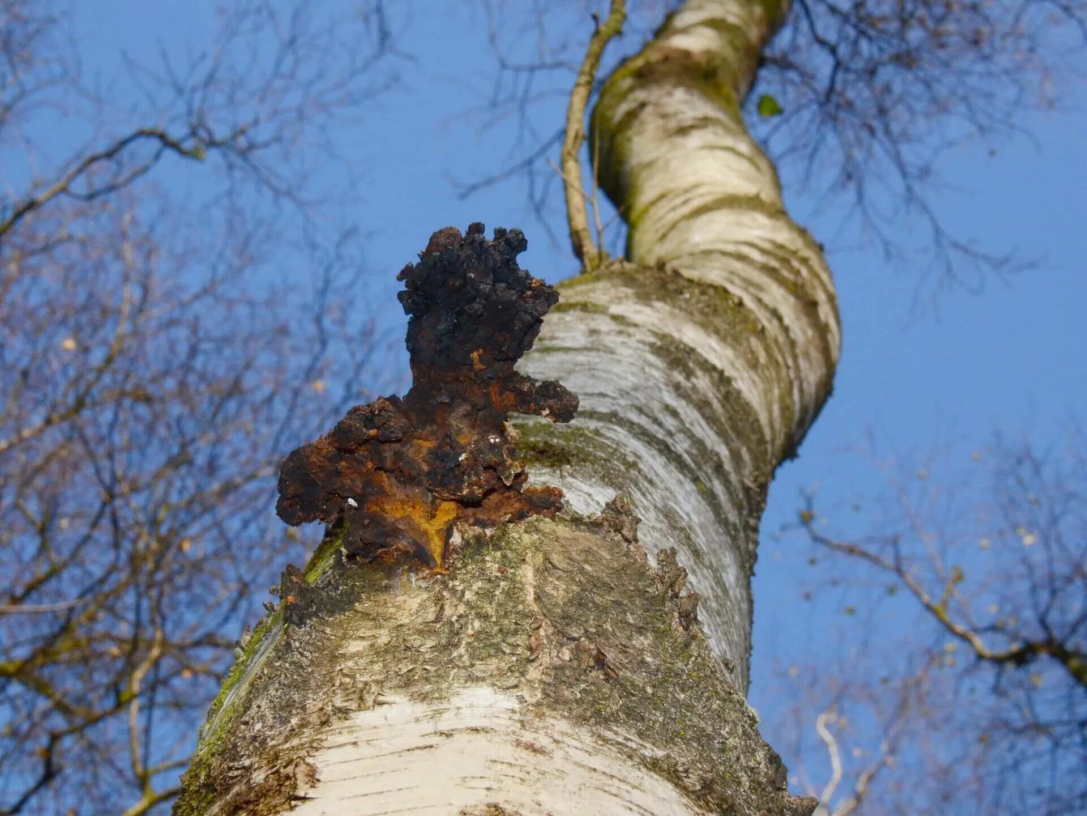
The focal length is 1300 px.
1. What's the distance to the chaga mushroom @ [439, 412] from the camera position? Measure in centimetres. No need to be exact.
I'd say 81 centimetres.
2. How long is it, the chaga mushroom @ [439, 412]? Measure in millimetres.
Somewhere around 220 millimetres.
